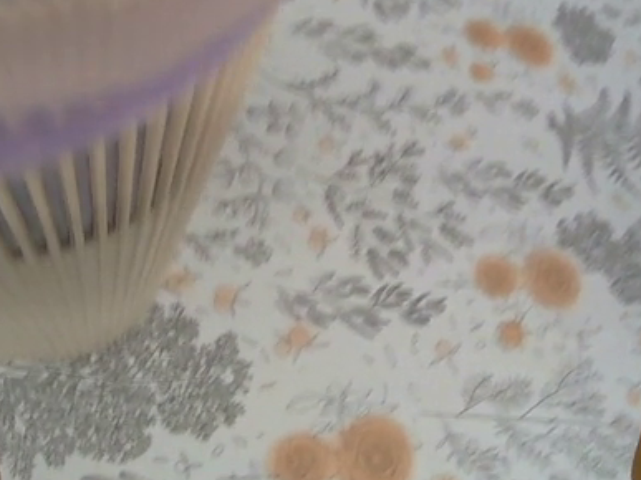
Please identify which of the spot at pixel x=308, y=363 and the spot at pixel x=366, y=12 is nearest the camera.
Answer: spot at pixel x=308, y=363
Is the gap between the camera and the spot at pixel x=194, y=303 smaller than 60 cm? Return a boolean.
Answer: True
Estimate how far the spot at pixel x=423, y=120 lies from the spot at pixel x=307, y=234 in the physical scene. I need it in centimeters. Digits only.
Answer: 12.7
Which sits in front relative to the camera, the spot at pixel x=423, y=120 or the spot at pixel x=138, y=229?
Answer: spot at pixel x=138, y=229
distance the spot at pixel x=308, y=363 and the spot at pixel x=138, y=229
I need it in centimeters. Digits only.
Answer: 21.5
